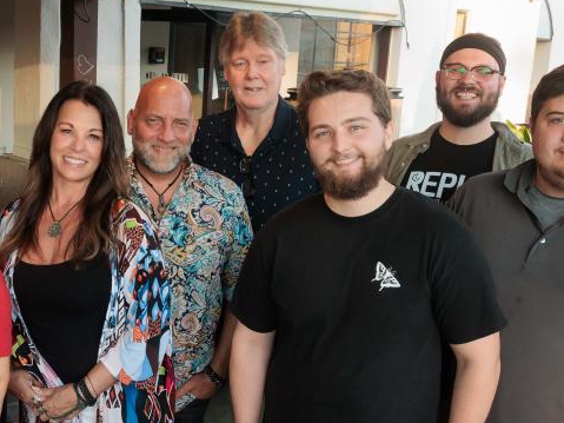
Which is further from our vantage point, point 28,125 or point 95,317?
point 28,125

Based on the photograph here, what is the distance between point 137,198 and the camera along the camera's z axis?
96.8 inches

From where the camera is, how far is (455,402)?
6.69ft

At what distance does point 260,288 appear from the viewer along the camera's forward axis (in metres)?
2.17

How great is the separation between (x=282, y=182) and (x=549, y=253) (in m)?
1.06

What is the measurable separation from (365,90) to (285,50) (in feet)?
3.46

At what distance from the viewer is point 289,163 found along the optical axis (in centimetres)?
294

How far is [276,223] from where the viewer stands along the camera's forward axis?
218 centimetres

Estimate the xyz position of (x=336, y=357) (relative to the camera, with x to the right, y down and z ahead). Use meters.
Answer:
(0.14, 0.39, 2.02)

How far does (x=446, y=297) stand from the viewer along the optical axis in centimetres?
197

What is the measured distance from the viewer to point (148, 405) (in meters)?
2.39

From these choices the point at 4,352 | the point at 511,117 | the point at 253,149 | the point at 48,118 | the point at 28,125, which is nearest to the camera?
the point at 4,352

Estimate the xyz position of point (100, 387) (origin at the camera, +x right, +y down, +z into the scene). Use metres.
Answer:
(-0.55, 0.53, 2.24)

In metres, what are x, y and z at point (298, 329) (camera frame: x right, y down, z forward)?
(0.04, 0.32, 2.09)

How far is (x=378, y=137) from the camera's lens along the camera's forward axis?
2.07 meters

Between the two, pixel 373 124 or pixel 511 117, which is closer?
pixel 373 124

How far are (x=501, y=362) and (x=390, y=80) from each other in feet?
22.2

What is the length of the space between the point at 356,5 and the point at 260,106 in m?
5.65

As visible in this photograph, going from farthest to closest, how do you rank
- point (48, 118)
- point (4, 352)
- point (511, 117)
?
point (511, 117) > point (48, 118) > point (4, 352)

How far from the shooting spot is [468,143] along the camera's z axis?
10.1 feet

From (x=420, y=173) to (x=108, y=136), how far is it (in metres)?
1.32

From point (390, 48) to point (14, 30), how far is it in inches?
164

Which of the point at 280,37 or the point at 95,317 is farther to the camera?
the point at 280,37
